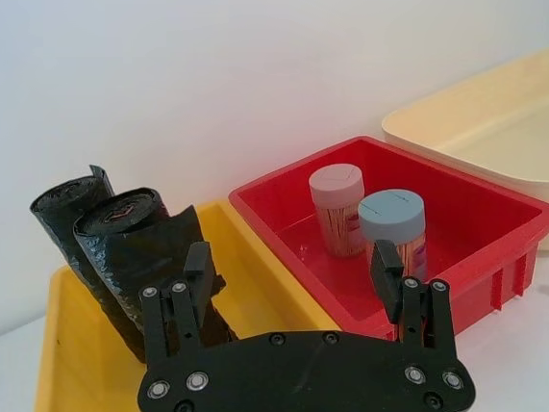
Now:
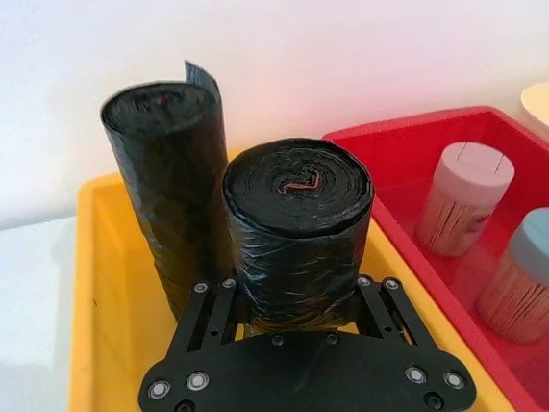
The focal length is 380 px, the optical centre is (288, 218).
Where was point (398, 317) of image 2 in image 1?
on the gripper
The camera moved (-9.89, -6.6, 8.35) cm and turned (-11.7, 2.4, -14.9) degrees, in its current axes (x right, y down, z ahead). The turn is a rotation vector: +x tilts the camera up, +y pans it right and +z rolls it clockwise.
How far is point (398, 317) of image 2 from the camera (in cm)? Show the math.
In image 1: it moves with the camera, so can't triangulate
Estimated depth ≈ 14.7 cm
